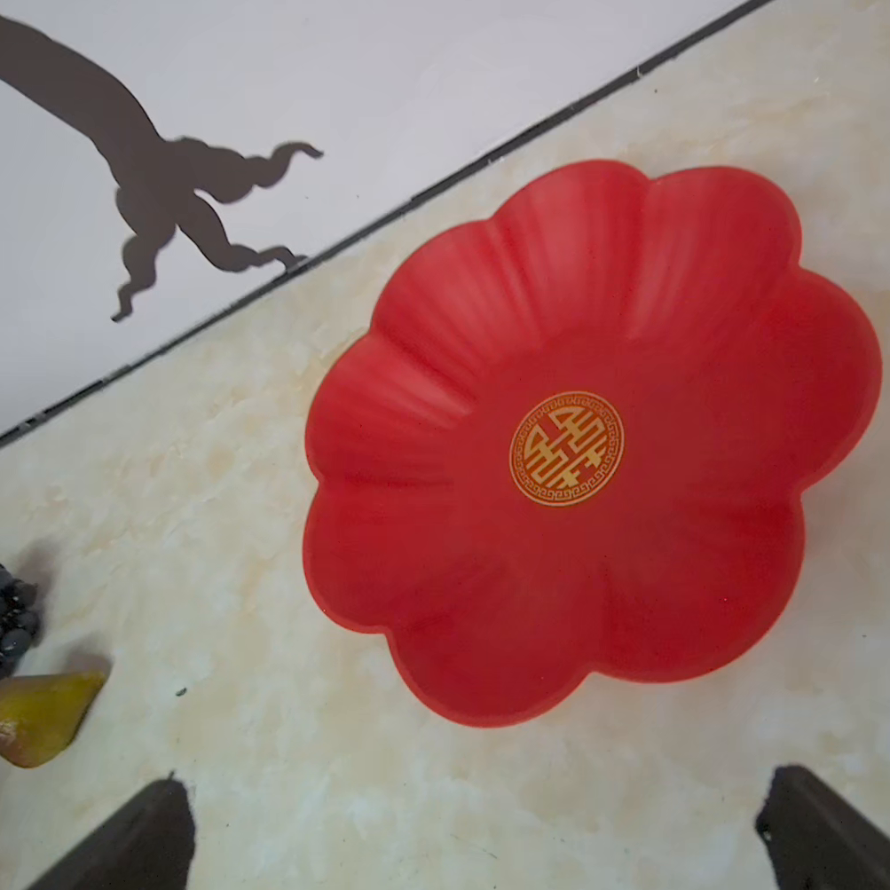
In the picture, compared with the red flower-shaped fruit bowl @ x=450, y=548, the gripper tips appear lower.
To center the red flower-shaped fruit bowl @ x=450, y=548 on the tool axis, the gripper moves 1.7 centimeters left and 7.9 centimeters down.
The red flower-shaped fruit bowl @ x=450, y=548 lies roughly 20.6 centimeters from the fingertips.
